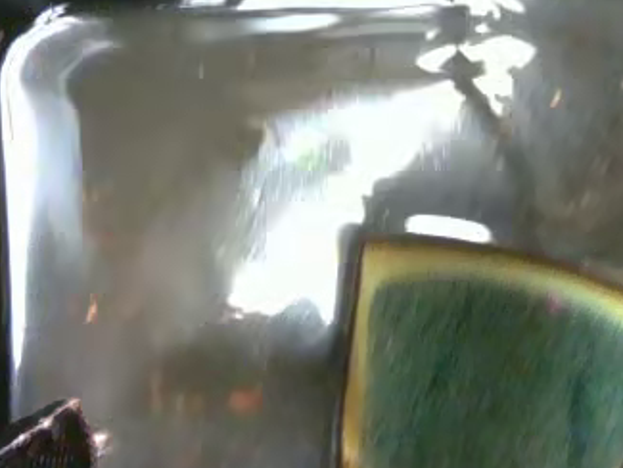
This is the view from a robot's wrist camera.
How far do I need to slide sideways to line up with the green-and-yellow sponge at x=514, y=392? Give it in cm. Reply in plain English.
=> Laterally, the green-and-yellow sponge at x=514, y=392 lies away from the gripper tips by 2.3 centimetres right.
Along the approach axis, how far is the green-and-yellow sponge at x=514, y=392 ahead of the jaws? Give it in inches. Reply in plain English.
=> The approach depth from the fingertips to the green-and-yellow sponge at x=514, y=392 is about 0.6 inches.
